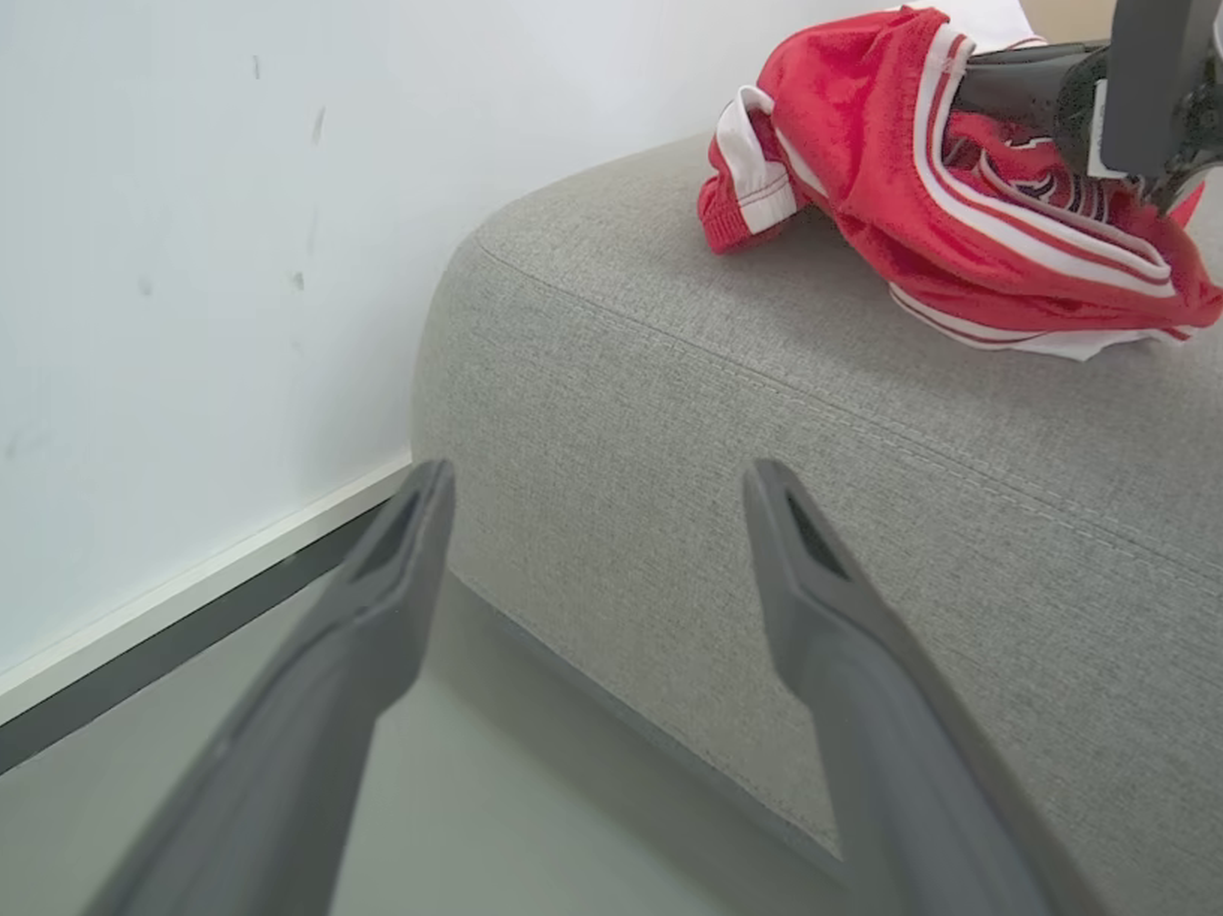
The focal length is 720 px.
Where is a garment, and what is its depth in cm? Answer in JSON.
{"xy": [1027, 256], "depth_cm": 24.8}
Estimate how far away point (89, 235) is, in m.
0.361
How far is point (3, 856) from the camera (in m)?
0.396
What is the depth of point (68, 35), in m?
0.319
